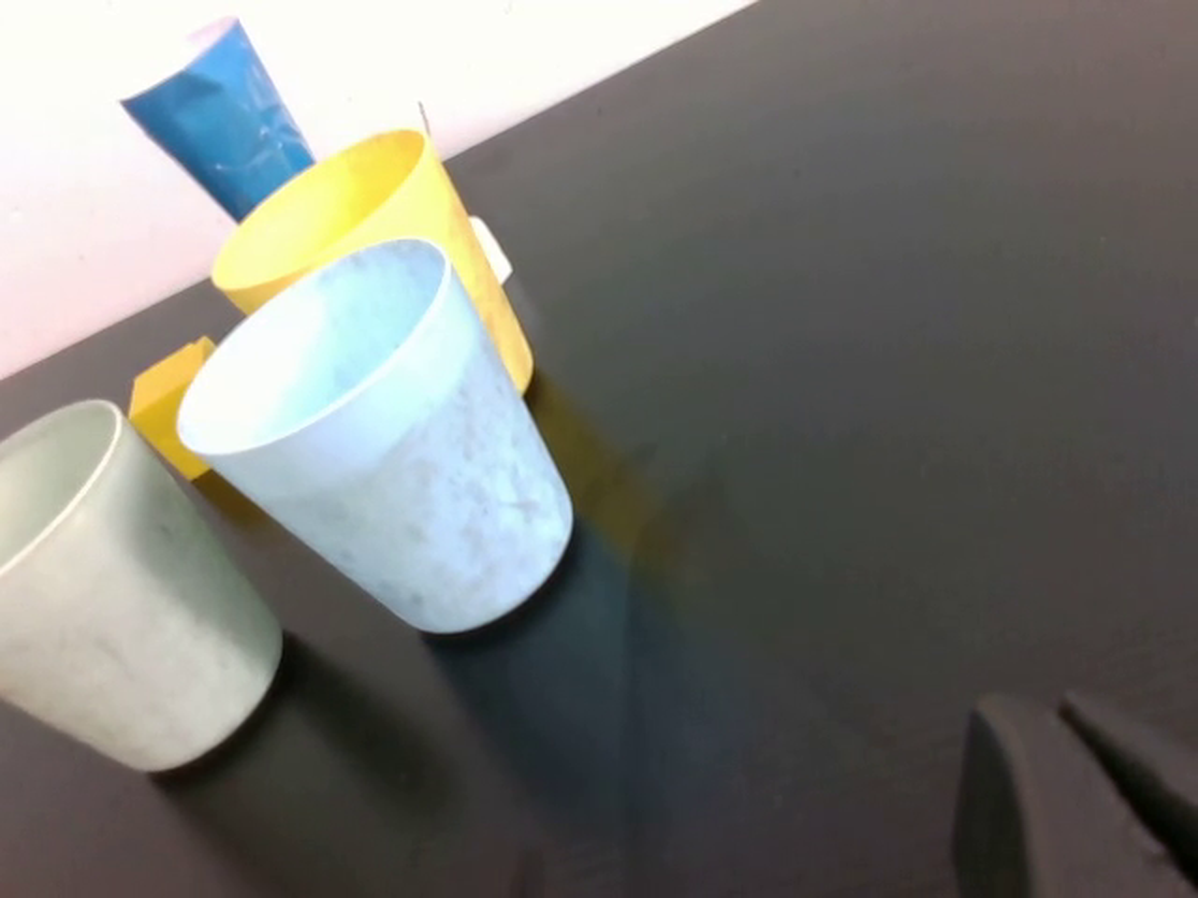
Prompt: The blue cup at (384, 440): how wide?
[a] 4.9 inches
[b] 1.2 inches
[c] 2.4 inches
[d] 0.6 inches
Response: c

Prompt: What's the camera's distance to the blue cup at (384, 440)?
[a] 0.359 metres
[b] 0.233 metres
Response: b

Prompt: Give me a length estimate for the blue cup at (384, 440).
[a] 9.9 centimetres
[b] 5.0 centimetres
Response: a

